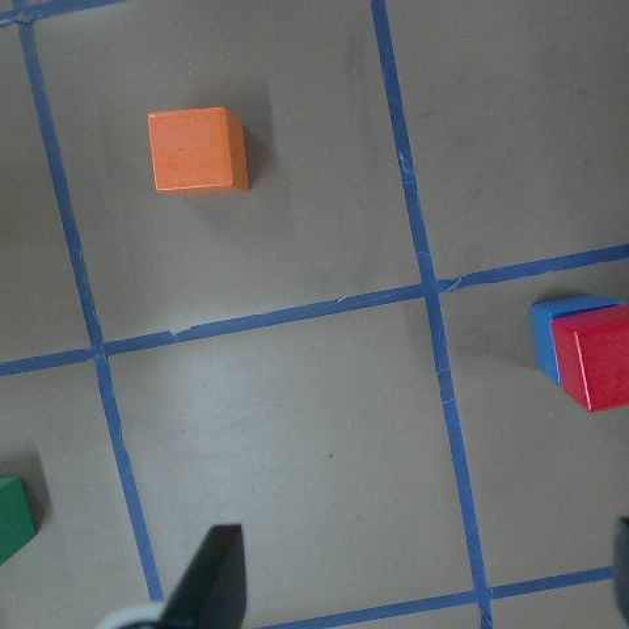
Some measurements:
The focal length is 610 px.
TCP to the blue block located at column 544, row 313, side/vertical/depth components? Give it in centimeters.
9.7cm right; 3.1cm up; 25.2cm forward
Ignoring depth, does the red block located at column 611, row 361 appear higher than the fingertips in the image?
yes
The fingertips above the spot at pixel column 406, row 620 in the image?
yes
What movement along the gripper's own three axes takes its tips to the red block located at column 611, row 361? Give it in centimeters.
11.9cm right; 1.0cm up; 18.9cm forward
